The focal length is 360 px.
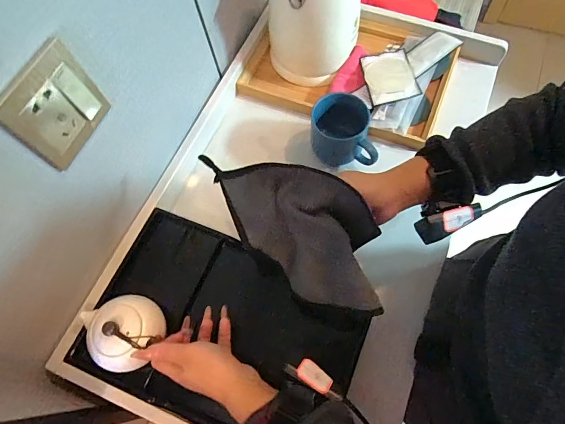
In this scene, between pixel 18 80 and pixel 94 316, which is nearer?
pixel 18 80

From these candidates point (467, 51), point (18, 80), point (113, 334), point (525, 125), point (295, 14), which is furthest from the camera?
point (467, 51)

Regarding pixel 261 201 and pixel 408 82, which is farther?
pixel 408 82

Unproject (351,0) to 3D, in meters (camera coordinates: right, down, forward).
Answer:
(0.099, -0.302, 0.525)

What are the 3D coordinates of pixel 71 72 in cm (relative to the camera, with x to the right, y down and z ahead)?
(-18.9, -12.5, 34.0)

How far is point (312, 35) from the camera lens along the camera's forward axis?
1.815 ft

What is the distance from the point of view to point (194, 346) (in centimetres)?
37.0

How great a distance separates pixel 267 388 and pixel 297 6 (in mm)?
484

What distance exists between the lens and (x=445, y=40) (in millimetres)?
586

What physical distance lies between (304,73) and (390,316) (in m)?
0.407

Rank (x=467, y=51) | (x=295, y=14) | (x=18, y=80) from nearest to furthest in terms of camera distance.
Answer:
(x=18, y=80)
(x=295, y=14)
(x=467, y=51)

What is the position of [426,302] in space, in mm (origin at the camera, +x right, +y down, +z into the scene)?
(187, 118, 456)

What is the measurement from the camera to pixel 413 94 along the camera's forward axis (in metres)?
0.551

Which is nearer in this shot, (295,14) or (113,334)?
(113,334)

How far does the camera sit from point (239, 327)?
465mm

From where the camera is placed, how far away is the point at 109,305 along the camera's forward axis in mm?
416

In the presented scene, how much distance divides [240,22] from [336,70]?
6.83 inches

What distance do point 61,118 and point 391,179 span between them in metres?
0.326

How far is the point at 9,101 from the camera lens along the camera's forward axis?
11.96 inches

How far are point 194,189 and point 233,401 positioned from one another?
328 millimetres

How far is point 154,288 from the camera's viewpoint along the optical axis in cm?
50.0

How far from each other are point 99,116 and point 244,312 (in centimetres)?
28.3

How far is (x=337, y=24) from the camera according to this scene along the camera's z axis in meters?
0.547
